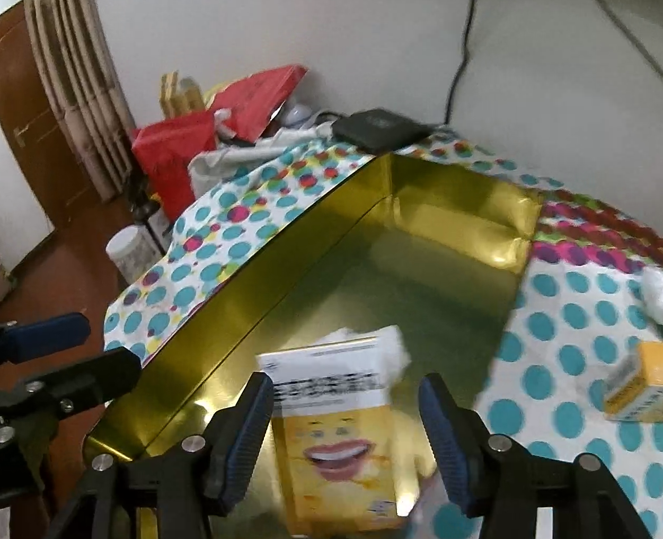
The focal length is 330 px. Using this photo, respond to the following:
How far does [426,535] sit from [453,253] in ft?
0.681

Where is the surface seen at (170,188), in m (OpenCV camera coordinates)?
(-0.252, -0.129, 0.462)

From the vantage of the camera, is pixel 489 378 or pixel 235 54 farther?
pixel 235 54

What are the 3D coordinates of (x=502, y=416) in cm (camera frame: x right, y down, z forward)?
(10.0, 8.5, 16.1)

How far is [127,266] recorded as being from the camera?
0.485 meters

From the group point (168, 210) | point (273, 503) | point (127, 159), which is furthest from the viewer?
point (127, 159)

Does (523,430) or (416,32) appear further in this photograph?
(416,32)

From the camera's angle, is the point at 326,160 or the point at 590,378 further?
the point at 326,160

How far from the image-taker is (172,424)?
18.6 cm

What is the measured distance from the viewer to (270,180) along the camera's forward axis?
38.3cm

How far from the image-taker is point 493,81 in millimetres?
324

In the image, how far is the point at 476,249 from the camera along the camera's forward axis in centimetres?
25.5

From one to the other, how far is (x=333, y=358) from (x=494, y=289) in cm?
15.4

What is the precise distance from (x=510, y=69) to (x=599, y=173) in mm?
160

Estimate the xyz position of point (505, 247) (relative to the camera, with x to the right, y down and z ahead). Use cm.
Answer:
(14.6, -2.1, 25.0)

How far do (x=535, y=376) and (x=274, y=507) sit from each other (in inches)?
6.98

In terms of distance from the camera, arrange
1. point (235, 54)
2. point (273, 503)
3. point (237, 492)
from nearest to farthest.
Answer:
point (237, 492), point (273, 503), point (235, 54)

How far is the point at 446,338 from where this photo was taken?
0.669 feet

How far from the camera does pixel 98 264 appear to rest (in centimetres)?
156.9

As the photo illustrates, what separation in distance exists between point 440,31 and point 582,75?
18.7 cm

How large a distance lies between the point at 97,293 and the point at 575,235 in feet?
5.967

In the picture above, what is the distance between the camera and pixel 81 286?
1.450 m

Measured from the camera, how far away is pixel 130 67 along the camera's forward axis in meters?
1.410
